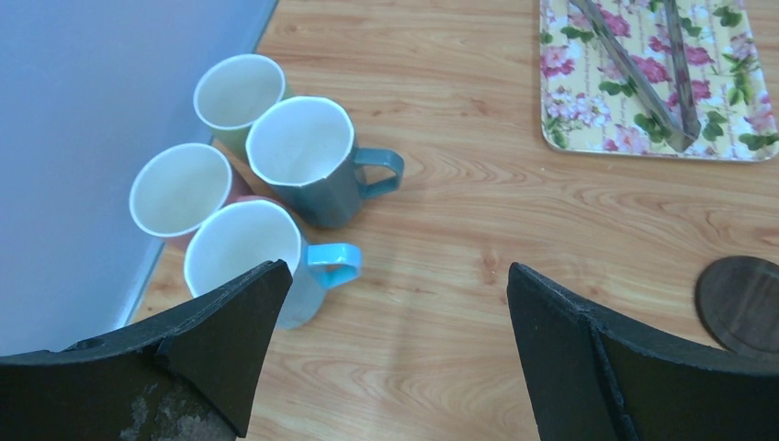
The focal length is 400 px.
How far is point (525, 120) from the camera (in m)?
0.418
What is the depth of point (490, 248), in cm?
36.8
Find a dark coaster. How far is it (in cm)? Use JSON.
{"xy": [737, 288], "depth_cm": 32.8}
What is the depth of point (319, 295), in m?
0.323
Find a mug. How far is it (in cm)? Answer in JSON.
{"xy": [310, 160], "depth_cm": 36.3}
